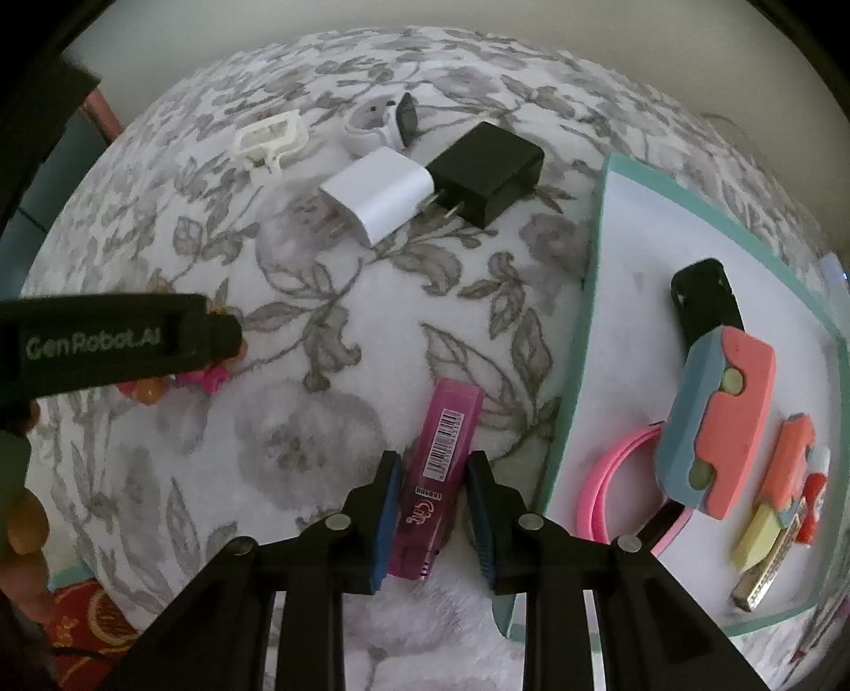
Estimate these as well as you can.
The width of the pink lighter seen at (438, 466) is 2 centimetres.
